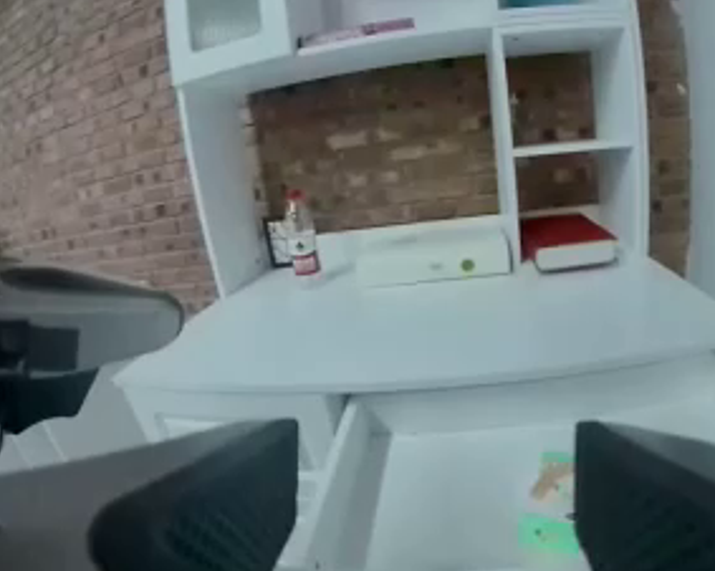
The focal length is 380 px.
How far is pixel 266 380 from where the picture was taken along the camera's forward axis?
56.3cm

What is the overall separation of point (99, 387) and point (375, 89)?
126.5 cm

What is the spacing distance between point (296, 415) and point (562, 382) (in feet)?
1.255

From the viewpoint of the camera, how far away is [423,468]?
50.4 centimetres

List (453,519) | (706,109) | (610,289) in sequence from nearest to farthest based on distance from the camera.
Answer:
(453,519) < (610,289) < (706,109)

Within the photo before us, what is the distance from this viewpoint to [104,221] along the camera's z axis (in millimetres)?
1374

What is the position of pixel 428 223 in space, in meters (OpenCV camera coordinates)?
(0.196, -0.172, 1.037)

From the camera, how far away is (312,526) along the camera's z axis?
1.213 ft

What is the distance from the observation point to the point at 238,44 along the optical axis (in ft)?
2.346

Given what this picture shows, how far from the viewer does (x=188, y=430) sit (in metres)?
0.637

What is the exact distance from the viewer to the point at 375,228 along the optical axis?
1.114 m

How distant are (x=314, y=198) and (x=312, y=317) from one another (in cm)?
51.3

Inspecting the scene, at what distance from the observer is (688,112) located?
2.552 feet

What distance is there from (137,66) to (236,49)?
691 millimetres

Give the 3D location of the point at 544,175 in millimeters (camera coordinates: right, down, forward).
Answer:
(524, -307, 957)

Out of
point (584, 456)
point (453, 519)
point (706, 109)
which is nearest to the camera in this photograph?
point (584, 456)

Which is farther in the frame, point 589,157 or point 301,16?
point 589,157

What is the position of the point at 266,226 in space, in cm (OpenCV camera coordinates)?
(-26.9, -17.0, 111.0)

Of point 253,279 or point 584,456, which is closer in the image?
point 584,456

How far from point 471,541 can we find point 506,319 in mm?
332

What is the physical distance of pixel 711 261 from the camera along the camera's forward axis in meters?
0.805

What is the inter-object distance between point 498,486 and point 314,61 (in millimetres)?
877
